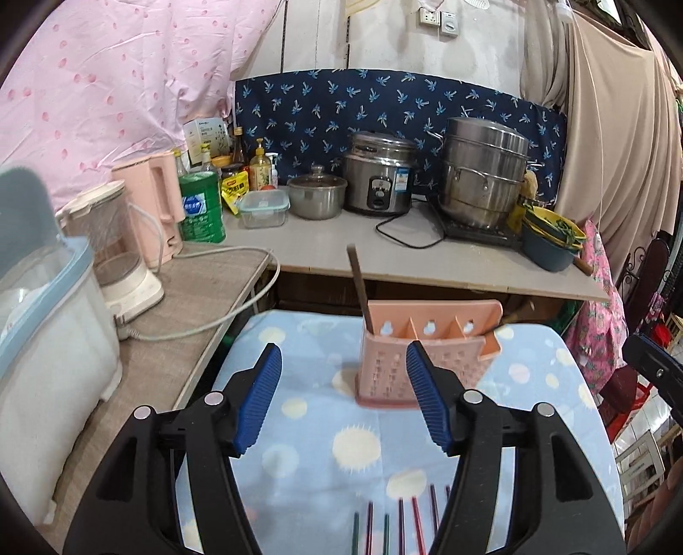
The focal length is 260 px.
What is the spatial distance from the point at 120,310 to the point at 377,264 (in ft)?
1.761

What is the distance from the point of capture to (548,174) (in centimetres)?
78.2

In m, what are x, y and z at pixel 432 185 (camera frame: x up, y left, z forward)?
(0.400, -0.395, 1.055)

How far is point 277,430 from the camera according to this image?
29.8 centimetres

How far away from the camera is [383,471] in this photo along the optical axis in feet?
0.839

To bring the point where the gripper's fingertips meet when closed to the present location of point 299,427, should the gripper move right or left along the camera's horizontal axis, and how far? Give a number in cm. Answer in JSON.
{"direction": "left", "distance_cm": 5.7}

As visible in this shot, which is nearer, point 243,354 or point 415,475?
point 415,475

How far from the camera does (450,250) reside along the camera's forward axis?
2.224ft

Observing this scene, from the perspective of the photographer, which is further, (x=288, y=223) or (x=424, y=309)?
(x=288, y=223)

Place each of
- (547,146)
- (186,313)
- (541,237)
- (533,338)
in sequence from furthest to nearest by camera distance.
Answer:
(547,146) > (541,237) > (533,338) > (186,313)

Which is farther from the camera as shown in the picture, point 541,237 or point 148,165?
point 541,237

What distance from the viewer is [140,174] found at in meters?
0.380

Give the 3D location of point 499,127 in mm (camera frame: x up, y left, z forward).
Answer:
(408, -430, 538)

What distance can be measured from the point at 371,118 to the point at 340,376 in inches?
36.43

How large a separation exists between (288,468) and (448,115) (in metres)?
1.147

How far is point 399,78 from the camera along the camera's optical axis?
0.771 m

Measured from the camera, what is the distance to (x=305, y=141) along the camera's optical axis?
0.988 m

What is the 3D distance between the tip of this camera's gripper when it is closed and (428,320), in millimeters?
226

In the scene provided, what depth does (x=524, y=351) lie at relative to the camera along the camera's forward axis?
16.23 inches

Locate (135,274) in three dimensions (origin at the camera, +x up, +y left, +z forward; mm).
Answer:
(5, 384, 377)

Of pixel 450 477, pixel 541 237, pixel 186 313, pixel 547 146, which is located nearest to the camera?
pixel 450 477

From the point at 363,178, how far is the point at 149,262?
0.631m

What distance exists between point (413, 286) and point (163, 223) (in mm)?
590

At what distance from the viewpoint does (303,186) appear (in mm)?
725

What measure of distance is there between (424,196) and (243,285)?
35.74 inches

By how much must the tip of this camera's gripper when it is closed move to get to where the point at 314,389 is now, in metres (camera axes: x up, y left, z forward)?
(-0.130, 0.041, 0.230)

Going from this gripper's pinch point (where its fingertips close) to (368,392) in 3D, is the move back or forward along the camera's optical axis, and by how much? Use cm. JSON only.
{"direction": "forward", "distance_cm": 19.4}
